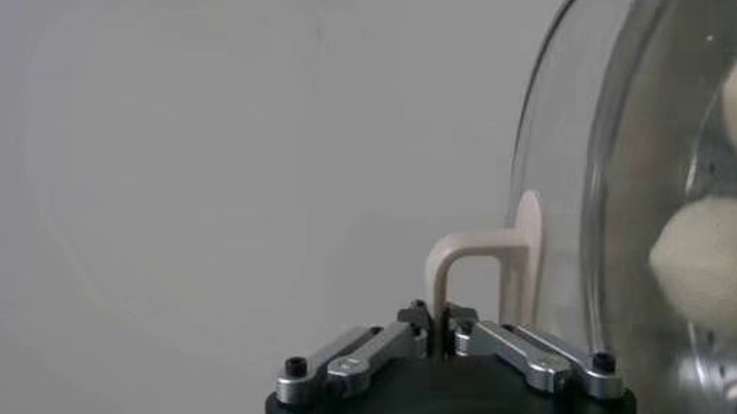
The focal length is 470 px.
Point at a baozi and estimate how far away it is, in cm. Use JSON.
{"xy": [715, 264], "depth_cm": 24.5}
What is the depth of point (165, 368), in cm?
54.7
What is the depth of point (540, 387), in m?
0.16
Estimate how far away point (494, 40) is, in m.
0.49
